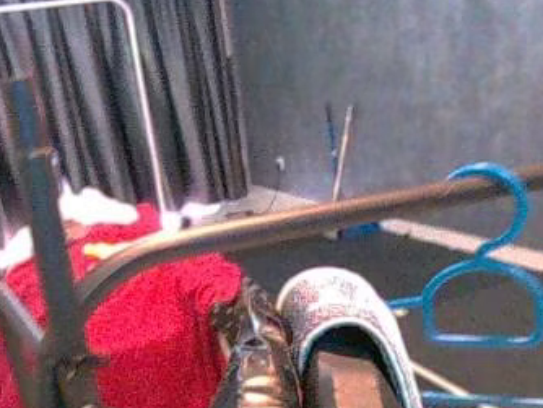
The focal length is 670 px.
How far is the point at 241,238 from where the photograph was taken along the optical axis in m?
0.416

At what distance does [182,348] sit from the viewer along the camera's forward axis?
1461 millimetres

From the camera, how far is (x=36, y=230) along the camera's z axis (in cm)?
34.9

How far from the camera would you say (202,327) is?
1.469 meters

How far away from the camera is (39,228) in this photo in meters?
0.350

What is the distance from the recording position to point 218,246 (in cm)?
41.3
